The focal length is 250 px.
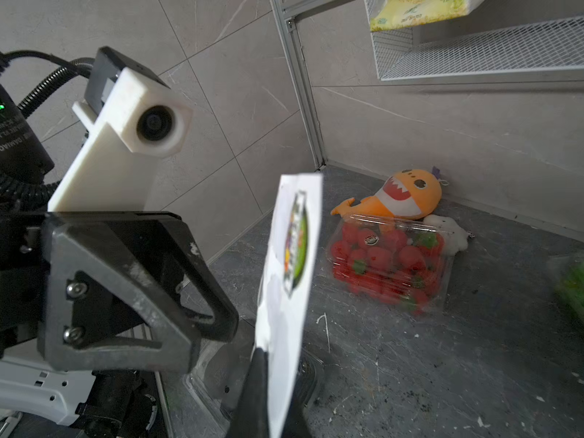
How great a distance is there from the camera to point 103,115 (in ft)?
0.360

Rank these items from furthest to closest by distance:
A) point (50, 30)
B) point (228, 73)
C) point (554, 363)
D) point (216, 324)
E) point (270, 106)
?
point (270, 106) → point (228, 73) → point (50, 30) → point (554, 363) → point (216, 324)

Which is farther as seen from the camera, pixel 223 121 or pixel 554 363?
pixel 223 121

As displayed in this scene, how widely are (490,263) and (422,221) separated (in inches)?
4.94

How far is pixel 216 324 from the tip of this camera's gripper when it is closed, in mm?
47

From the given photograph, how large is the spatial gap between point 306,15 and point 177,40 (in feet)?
1.067

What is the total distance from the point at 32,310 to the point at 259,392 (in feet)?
0.420

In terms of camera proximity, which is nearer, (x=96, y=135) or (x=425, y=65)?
(x=96, y=135)

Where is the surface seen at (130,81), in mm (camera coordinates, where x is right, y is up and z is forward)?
(-74, 59, 106)

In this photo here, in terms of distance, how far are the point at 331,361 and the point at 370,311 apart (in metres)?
0.111

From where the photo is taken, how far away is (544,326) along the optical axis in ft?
1.237

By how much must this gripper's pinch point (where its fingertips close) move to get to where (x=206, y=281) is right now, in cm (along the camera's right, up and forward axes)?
(-4.0, 1.9, 3.5)

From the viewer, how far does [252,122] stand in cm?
70.9

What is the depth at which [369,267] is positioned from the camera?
456mm

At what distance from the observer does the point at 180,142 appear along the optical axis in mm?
138

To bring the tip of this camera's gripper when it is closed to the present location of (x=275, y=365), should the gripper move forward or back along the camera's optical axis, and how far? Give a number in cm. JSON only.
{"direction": "back", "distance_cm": 2.7}

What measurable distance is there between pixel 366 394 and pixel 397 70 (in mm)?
489

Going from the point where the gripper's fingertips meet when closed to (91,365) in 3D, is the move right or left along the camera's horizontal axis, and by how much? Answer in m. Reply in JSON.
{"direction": "left", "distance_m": 0.084}

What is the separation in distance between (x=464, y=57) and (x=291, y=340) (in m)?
0.467

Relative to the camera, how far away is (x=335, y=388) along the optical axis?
39.5 centimetres

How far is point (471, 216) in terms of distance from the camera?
0.536 metres

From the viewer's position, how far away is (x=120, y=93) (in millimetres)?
107

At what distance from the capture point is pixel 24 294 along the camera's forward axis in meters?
0.107

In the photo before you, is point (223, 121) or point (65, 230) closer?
point (65, 230)

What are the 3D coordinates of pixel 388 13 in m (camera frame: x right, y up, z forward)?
(0.125, 0.252, 0.333)

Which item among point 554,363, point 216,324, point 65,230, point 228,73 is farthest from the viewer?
point 228,73

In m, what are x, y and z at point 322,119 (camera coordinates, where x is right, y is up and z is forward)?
(0.095, 0.301, 0.807)
